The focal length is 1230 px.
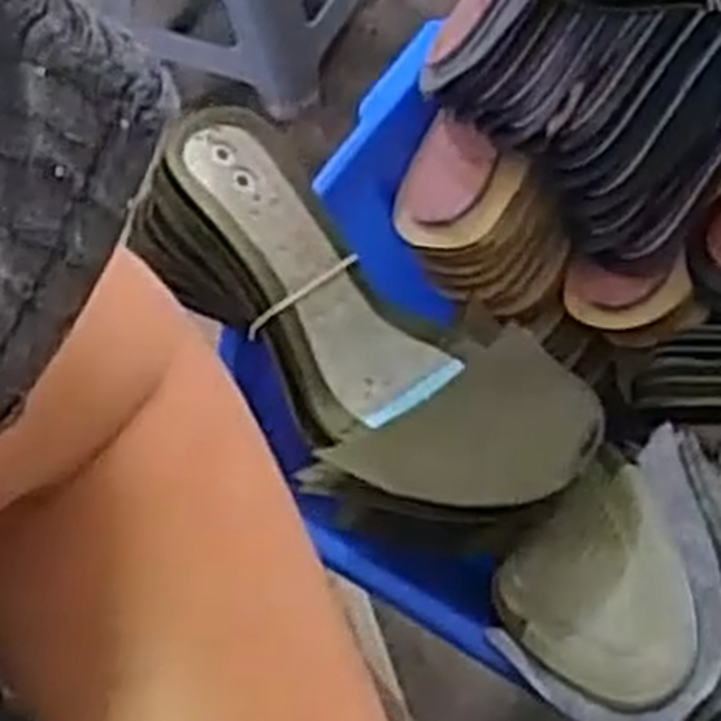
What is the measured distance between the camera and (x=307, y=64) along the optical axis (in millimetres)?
1664

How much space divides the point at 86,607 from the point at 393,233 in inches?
16.28

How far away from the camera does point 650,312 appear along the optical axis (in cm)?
63.8

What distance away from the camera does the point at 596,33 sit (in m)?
0.609

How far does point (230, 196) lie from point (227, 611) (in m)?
0.293

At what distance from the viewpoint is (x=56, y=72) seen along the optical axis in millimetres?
232

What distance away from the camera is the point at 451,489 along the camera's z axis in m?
0.522

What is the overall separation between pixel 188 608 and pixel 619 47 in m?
0.402

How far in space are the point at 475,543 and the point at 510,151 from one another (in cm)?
20.6

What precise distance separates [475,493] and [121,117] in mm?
305

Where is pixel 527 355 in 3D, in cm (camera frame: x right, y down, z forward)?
(7.9, -0.2, 57.9)

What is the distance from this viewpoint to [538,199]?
65.1 centimetres

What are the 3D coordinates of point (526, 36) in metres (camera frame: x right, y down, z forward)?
(0.086, -0.169, 0.621)

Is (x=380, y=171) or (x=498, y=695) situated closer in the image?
(x=380, y=171)

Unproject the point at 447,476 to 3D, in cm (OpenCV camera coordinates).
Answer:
(3.7, 4.8, 52.8)

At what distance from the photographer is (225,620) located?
318mm

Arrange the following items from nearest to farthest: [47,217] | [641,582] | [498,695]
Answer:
1. [47,217]
2. [641,582]
3. [498,695]

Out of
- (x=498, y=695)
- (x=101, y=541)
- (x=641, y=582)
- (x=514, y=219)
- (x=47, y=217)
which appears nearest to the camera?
(x=47, y=217)

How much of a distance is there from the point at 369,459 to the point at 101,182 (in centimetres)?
30.6

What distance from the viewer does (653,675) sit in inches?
19.60

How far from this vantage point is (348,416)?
0.563 metres

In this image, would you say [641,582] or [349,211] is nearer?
[641,582]
